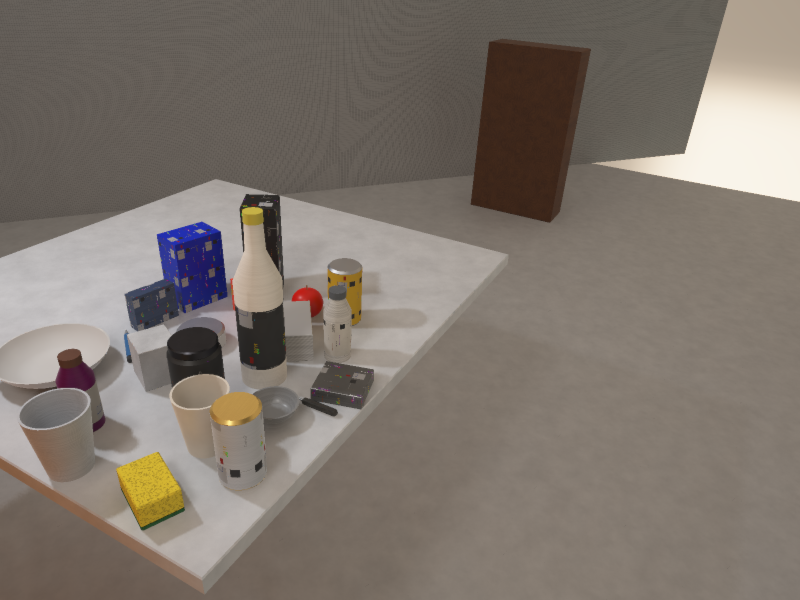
1. For my lab report, what is the width of the can @ <239, 440>?
6.3 centimeters
2. I need to know which of the can @ <239, 440> and the box @ <151, 304> is farther from the camera.
The box
3. how long is the thing, the can @ <239, 440>
13.1 centimeters
